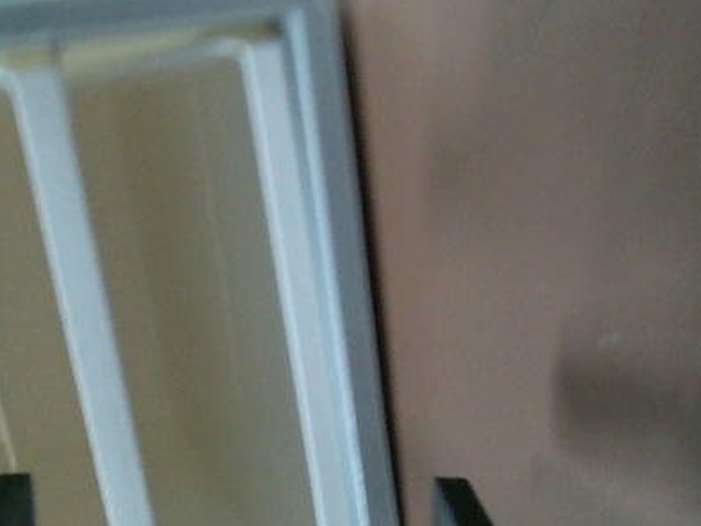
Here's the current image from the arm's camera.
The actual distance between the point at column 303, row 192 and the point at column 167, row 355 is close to 35.5 cm.
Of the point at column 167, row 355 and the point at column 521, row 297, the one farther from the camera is the point at column 167, row 355.
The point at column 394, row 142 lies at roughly 19.6 cm from the camera.
